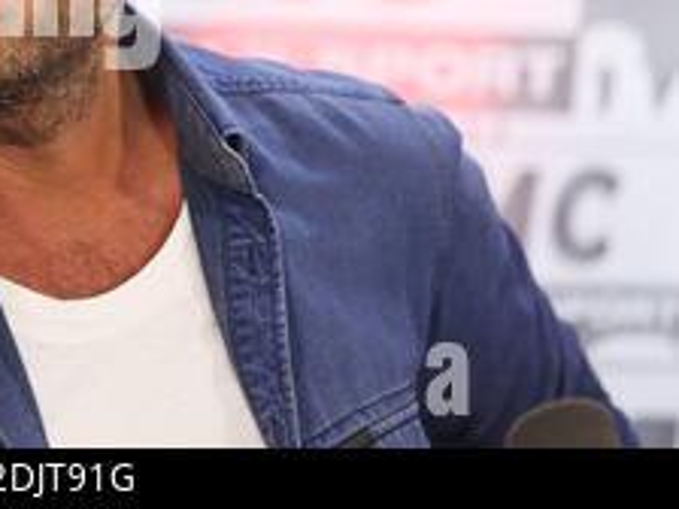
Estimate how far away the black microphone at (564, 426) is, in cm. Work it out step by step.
Edges: (505, 435), (622, 434)
Physical size parallel to the image plane ≈ 4.5 cm
Size in the image = sqrt((622 - 505)^2 + (435 - 434)^2) = 117 px
Focal length ≈ 6180 px
Distance from the camera = focal length * physical size / size in the image = 6180 * 4.5 / 117 = 237.7 cm
